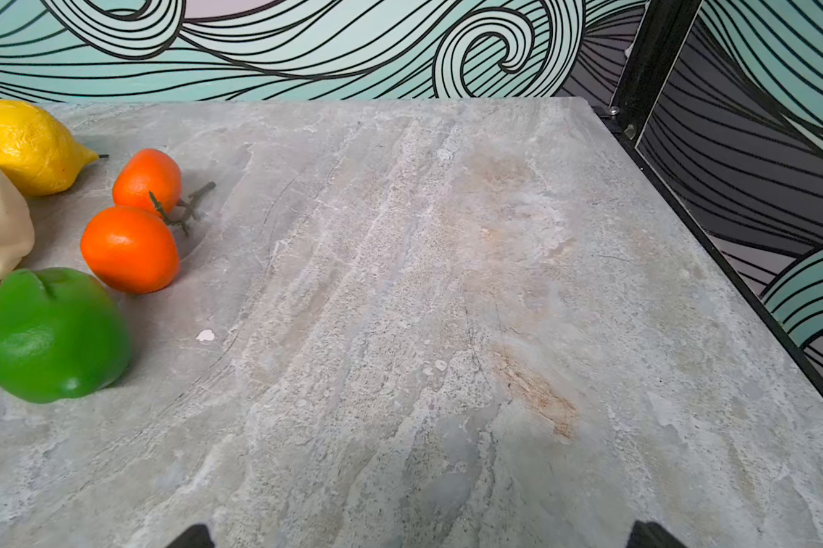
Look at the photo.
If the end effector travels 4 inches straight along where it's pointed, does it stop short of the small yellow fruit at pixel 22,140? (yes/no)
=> yes
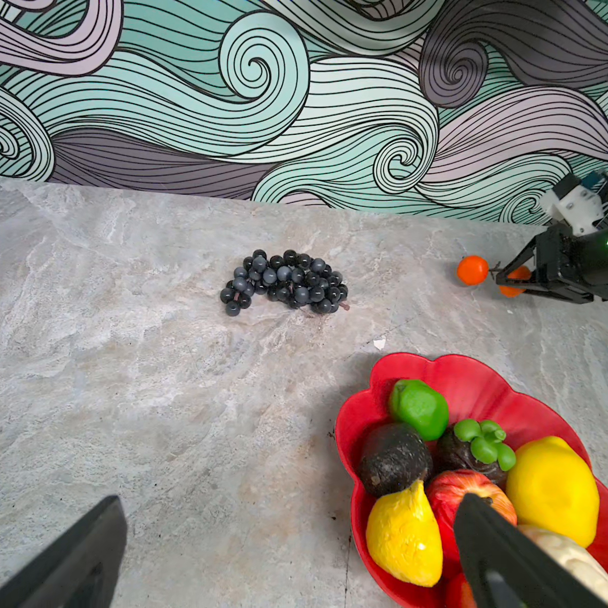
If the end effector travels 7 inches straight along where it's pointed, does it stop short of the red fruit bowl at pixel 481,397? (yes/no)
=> yes
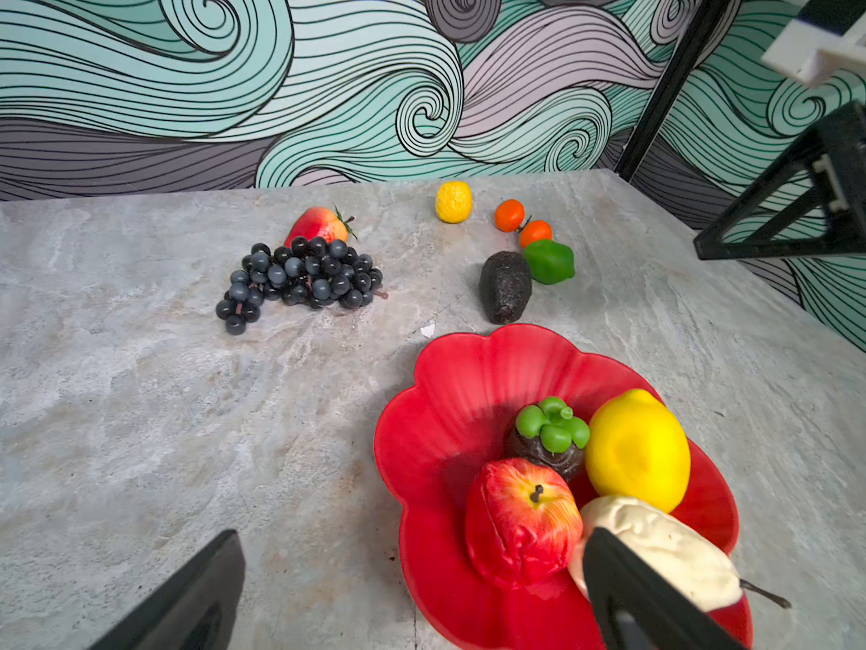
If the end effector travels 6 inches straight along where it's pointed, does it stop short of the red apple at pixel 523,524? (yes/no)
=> no
